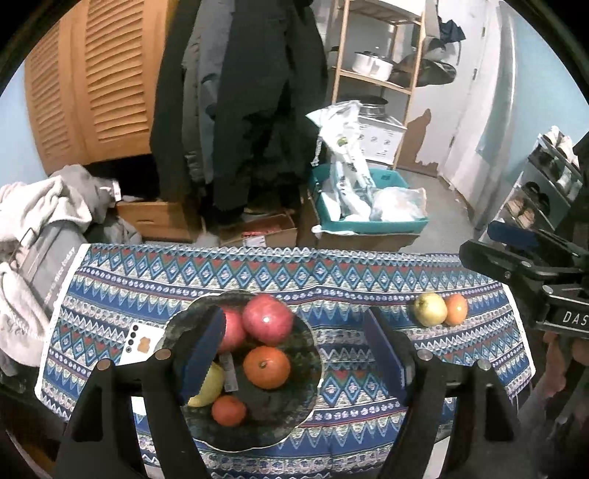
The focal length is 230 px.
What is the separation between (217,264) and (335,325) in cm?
24.0

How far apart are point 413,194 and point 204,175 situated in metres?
0.601

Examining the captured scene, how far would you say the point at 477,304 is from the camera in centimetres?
41.8

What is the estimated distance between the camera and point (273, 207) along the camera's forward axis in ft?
2.940

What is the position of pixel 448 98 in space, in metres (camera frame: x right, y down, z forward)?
(1.191, -1.151, 1.129)

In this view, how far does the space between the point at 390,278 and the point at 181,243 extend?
82.4cm

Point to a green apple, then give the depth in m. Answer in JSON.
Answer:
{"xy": [430, 308], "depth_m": 0.343}

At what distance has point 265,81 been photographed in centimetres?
40.7

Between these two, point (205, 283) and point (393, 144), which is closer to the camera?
point (205, 283)

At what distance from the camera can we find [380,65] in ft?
1.781

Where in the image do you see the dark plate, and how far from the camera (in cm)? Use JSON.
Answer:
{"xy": [306, 369], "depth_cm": 28.3}

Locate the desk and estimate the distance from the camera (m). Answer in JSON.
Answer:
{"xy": [350, 273], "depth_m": 0.424}

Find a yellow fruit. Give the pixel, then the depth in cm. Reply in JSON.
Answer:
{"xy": [212, 387], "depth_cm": 24.1}

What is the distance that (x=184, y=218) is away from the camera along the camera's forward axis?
77.7 centimetres

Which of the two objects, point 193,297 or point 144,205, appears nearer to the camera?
point 193,297

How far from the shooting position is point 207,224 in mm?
911

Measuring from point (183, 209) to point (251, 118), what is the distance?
464 millimetres

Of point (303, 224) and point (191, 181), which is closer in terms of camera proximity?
point (191, 181)

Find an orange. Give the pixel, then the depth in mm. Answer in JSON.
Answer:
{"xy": [457, 308], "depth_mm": 353}

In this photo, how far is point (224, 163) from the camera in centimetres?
50.1

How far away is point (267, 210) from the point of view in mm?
895

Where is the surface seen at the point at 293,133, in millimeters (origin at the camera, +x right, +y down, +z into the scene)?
(0, -309, 552)
